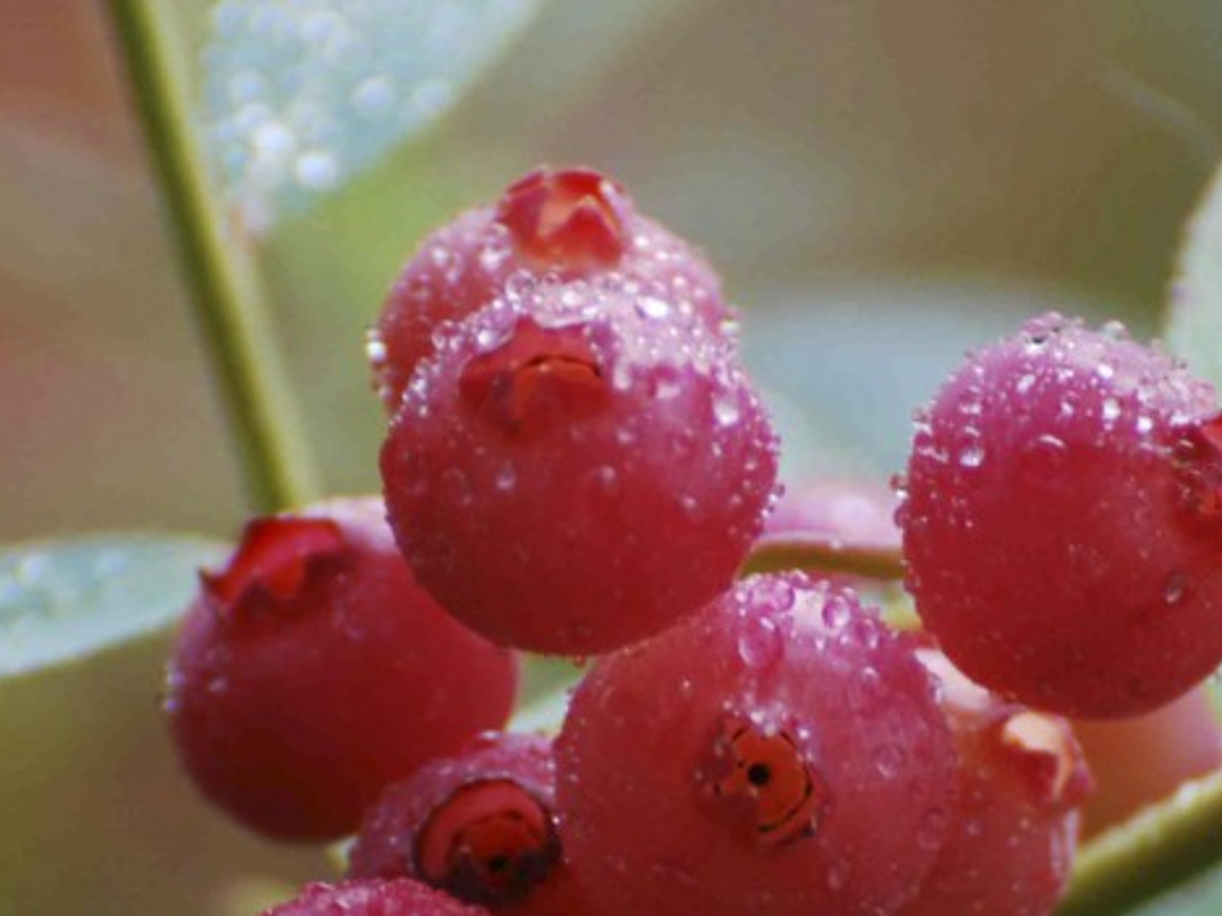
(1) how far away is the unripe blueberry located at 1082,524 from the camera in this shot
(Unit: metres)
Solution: 0.103 m.
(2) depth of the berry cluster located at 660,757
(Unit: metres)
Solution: 0.101 m.
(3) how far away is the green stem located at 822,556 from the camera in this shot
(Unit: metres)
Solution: 0.115 m.
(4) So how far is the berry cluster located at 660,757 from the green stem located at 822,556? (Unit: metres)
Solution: 0.016 m.
